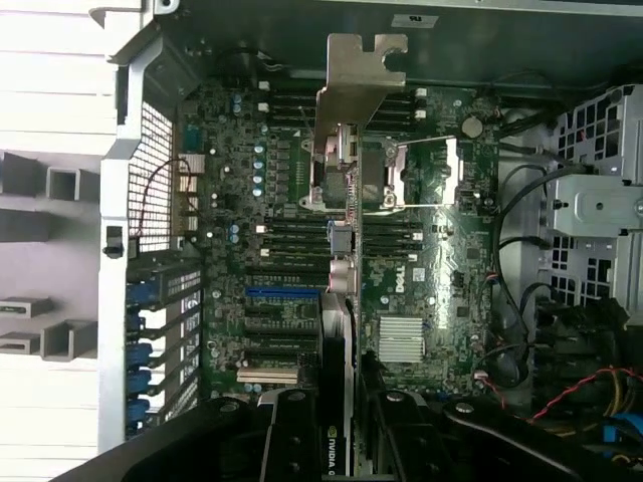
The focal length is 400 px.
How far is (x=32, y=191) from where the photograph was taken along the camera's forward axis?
1.278 ft

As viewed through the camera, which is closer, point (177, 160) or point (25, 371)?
point (177, 160)

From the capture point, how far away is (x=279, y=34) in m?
0.30

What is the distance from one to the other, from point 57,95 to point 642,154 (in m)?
0.54

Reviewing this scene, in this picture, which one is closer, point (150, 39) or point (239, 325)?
point (150, 39)

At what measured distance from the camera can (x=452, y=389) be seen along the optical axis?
15.05 inches

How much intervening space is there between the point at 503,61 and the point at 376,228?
0.18 metres

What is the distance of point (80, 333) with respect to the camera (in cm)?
37.1

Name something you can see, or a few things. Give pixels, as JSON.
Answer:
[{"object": "gpu", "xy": [342, 210]}]

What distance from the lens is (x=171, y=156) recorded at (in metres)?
0.34

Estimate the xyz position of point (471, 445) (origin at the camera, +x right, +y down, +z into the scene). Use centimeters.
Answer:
(3.6, 4.8, 9.4)

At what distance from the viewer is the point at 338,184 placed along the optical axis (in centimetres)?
38.0

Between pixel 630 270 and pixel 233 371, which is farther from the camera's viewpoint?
pixel 233 371

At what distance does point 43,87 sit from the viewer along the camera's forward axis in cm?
39.7

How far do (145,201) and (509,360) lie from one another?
1.161 ft

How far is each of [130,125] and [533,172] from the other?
36.6 centimetres

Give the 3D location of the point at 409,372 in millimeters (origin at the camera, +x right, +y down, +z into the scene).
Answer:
(87, 124, 388)

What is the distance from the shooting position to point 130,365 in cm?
26.0
